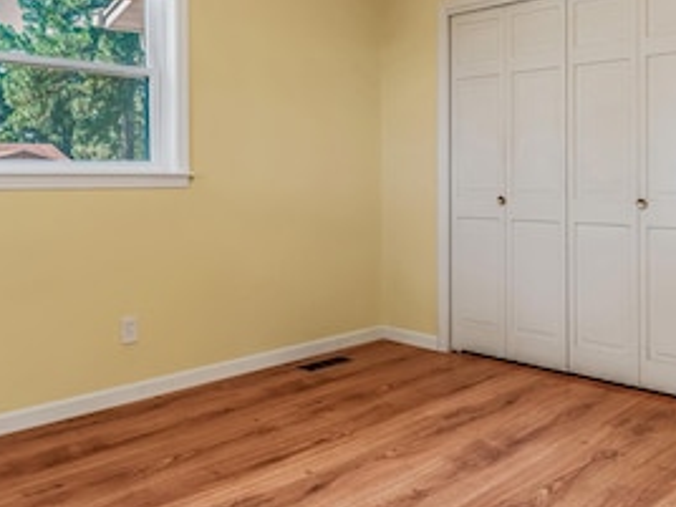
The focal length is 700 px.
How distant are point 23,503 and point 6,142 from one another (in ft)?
5.28

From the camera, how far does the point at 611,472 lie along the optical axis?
2669 millimetres

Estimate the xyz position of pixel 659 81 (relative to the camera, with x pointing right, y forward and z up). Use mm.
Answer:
(1660, 3435, 887)

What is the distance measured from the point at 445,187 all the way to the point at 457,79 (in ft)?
2.32

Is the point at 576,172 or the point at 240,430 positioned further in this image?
the point at 576,172

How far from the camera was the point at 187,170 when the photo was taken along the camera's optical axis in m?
3.82

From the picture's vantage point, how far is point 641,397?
3542 mm

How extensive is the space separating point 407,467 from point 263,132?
221 cm

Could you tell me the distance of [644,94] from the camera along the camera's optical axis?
11.5 feet

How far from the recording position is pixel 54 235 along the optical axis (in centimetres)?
338

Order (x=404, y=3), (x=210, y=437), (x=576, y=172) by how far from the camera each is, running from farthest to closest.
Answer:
1. (x=404, y=3)
2. (x=576, y=172)
3. (x=210, y=437)

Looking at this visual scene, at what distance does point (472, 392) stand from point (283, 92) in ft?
6.87

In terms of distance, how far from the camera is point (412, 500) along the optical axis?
8.23 feet

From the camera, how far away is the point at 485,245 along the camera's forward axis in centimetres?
436

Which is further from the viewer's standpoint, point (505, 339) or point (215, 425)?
point (505, 339)

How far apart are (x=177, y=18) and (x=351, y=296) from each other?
210 cm

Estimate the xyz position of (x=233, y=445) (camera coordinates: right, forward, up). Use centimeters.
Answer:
(-44, 308, -81)

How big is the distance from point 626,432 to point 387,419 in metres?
1.08

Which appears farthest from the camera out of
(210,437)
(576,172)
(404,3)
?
(404,3)

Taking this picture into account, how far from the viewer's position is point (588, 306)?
3.86 meters

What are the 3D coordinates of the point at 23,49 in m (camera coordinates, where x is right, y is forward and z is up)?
(-1.46, 3.31, 0.97)

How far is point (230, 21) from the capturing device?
3959mm

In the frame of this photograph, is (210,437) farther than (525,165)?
No
